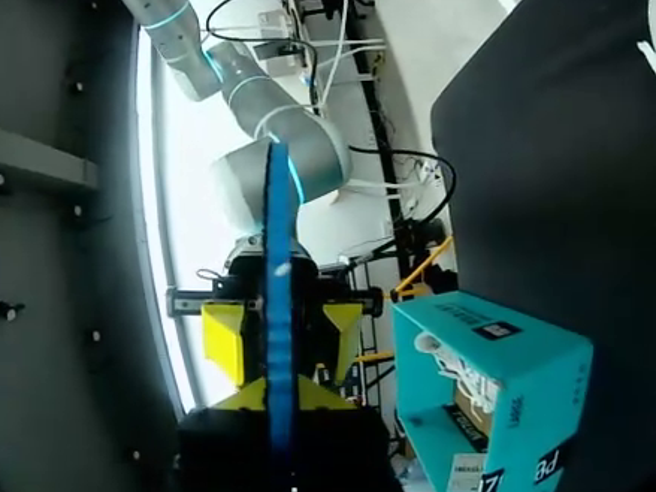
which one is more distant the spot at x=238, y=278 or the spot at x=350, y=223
The spot at x=350, y=223.

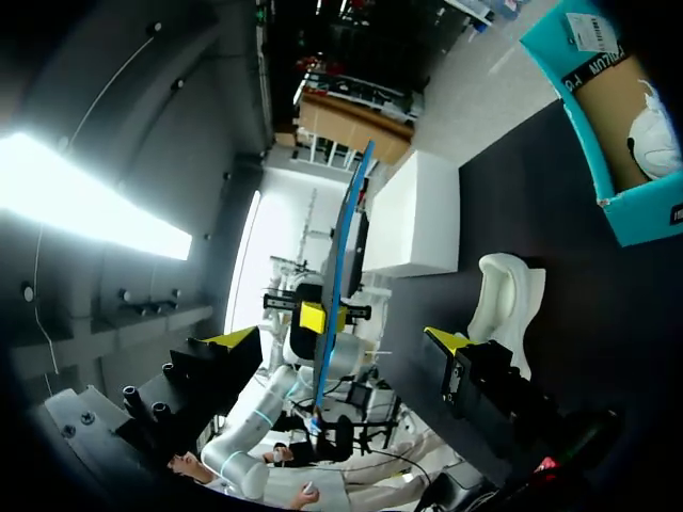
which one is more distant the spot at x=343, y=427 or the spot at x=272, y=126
The spot at x=272, y=126.

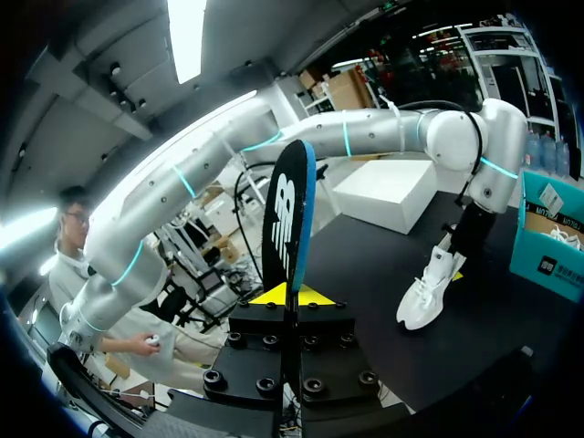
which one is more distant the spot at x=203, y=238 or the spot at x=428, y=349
The spot at x=203, y=238.

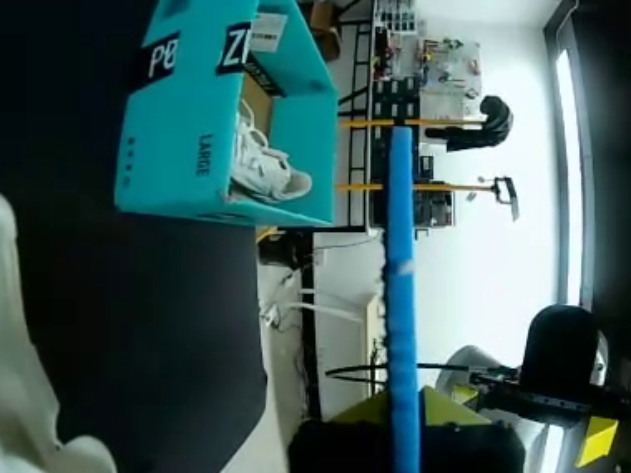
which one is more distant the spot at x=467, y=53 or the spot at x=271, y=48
The spot at x=467, y=53.

